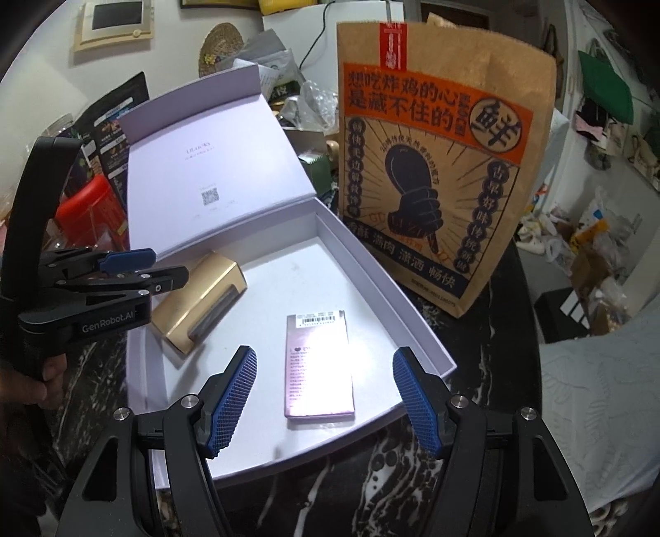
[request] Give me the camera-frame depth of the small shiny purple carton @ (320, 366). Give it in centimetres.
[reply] around 18.5 centimetres
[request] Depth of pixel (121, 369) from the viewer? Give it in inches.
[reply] around 8.1 inches
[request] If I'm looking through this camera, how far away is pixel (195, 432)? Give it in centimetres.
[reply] around 6.2 centimetres
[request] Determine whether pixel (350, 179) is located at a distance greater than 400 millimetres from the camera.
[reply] no
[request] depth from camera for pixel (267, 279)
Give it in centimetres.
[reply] around 26.8 centimetres
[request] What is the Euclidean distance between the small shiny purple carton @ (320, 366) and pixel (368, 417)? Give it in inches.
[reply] around 2.2 inches
